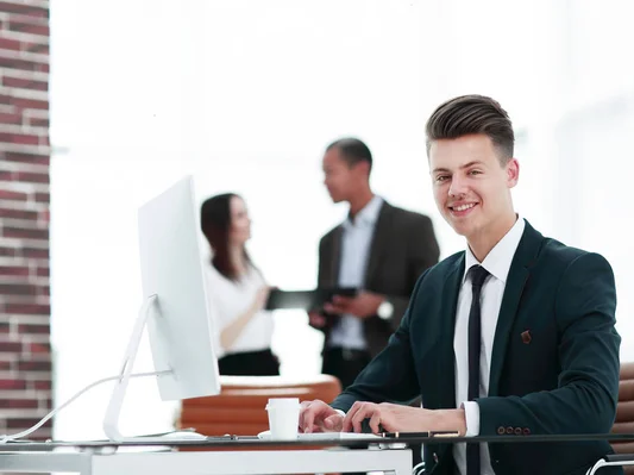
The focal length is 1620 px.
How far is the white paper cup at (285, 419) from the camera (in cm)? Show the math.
Endpoints: (282, 397), (282, 440)
Actual size ≈ 8.1 cm
Apparent size = 440 - 397 = 43 px
Depth = focal length * actual size / apparent size = 1620 * 8.1 / 43 = 305.2 cm
